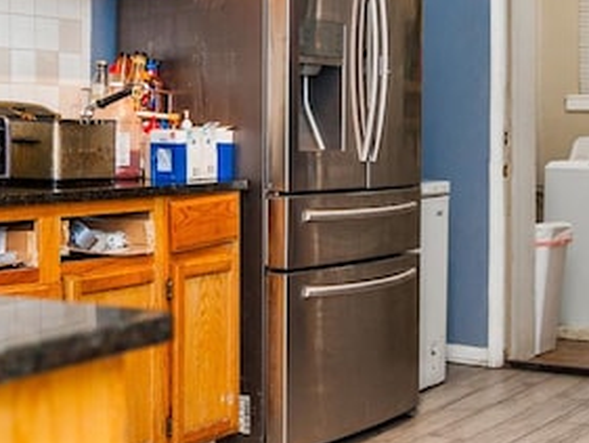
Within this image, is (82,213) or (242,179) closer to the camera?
(82,213)

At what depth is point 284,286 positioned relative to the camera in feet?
13.2

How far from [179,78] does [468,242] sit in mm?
2026

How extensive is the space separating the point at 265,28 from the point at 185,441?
1.29 metres

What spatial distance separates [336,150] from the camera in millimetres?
4169

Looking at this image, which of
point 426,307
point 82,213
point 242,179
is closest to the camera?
point 82,213

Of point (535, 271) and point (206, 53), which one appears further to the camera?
point (535, 271)

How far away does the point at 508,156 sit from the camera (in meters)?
5.63

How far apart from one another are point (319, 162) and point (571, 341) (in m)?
2.64

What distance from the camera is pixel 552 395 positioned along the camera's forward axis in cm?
506

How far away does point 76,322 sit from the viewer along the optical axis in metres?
1.35

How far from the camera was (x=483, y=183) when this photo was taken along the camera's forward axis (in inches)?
224

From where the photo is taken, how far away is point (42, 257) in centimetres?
334

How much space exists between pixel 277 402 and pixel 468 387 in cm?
146

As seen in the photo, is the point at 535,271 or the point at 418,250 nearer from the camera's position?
the point at 418,250

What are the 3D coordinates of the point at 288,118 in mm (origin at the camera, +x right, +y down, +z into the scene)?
(-19, -322, 3981)

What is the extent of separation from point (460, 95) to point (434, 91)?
0.42 feet

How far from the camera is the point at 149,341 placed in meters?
1.37

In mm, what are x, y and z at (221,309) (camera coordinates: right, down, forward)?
(-226, 272, 3982)

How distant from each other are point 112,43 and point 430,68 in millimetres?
1921

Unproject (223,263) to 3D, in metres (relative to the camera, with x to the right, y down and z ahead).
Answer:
(-0.22, 0.13, 3.97)

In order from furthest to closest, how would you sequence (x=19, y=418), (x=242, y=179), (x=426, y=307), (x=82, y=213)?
(x=426, y=307) → (x=242, y=179) → (x=82, y=213) → (x=19, y=418)

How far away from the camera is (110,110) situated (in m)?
4.07
